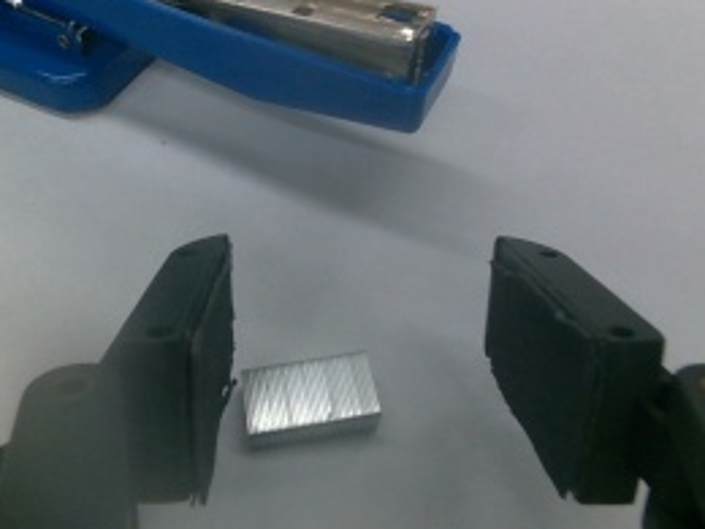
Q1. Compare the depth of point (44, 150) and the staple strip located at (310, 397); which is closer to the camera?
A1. The staple strip located at (310, 397)

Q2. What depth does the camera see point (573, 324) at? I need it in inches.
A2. 2.8in

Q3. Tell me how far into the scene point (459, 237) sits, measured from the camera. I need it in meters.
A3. 0.139m

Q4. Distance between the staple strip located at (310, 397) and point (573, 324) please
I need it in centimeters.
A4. 5.3cm

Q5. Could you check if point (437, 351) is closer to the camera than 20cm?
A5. Yes

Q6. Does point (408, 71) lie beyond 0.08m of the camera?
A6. Yes

